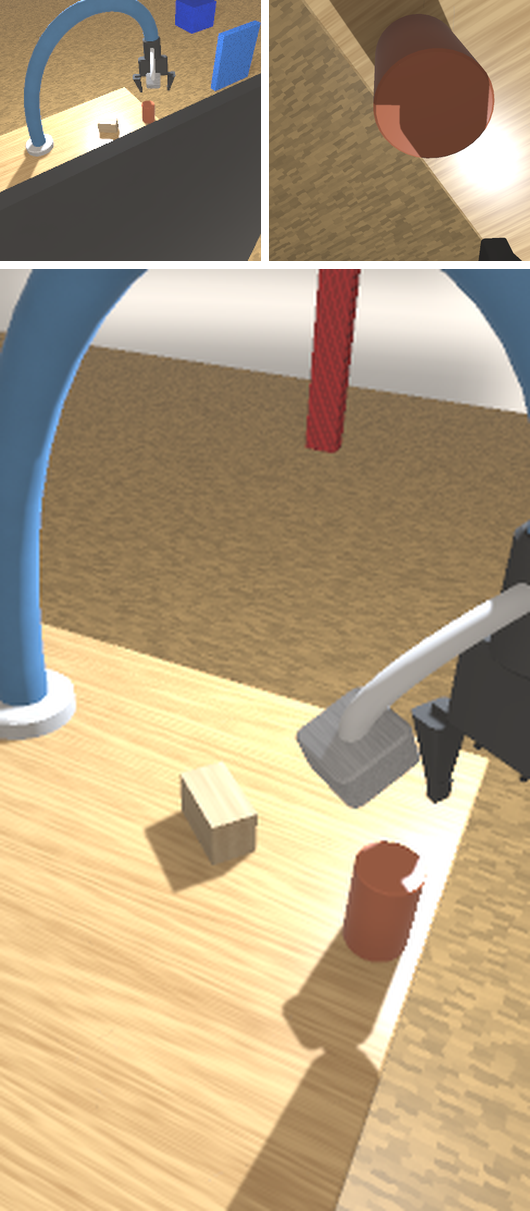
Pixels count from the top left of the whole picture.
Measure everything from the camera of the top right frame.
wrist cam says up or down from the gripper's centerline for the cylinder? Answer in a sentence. Aiming the end effector at the cylinder requires, in the camera image, a move up.
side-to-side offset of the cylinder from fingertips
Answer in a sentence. Taken left-right from the claw, the cylinder is located 2.0 cm right.
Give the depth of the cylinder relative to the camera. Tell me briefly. The cylinder lies at roughly 13.0 cm from the camera.
